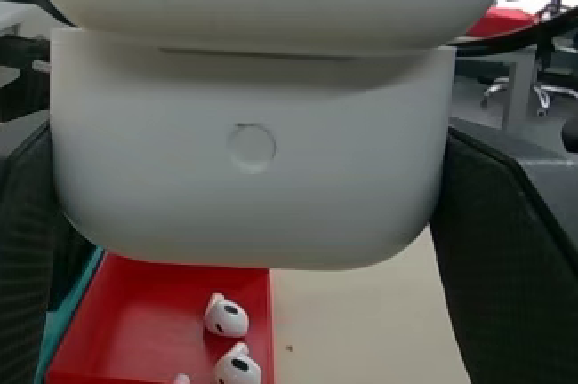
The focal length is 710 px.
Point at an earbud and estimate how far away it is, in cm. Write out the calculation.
Pixel: (237, 372)
Edges: (216, 364), (260, 369)
Span in the image = √((260 - 216)² + (369 - 364)²) = 44 px
Actual span ≈ 1.6 cm
Depth = focal length · actual span / span in the image = 710 · 1.6 / 44 = 25.8 cm
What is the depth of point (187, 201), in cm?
8.6
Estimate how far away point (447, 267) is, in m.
0.088
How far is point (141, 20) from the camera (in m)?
0.076
